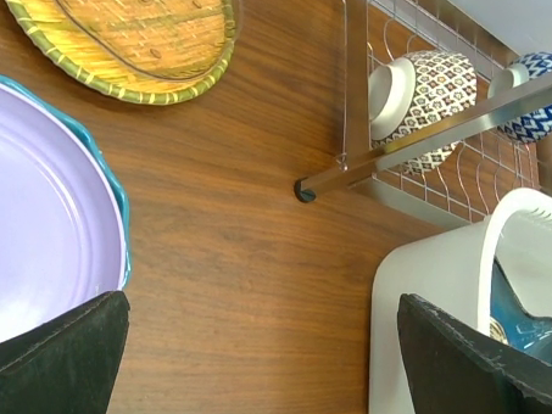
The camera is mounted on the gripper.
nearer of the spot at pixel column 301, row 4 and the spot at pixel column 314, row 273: the spot at pixel column 314, row 273
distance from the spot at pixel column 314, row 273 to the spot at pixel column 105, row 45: 25.2cm
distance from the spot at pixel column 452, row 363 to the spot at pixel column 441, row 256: 32.1cm
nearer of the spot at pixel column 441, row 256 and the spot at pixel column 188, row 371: the spot at pixel column 188, row 371
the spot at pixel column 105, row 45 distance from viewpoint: 33.1cm
